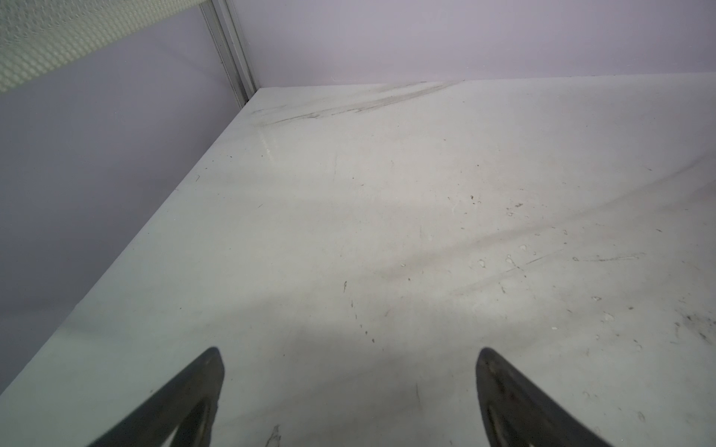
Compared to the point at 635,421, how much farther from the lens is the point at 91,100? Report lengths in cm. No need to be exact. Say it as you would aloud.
Ten centimetres.

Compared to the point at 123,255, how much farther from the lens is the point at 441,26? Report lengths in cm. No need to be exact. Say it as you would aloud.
Twelve centimetres.

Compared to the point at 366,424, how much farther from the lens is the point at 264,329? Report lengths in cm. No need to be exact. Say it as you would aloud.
Four centimetres.

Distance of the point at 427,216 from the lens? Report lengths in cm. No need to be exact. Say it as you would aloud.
Twenty-one centimetres.

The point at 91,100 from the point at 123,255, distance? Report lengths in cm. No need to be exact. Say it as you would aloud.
Thirteen centimetres.

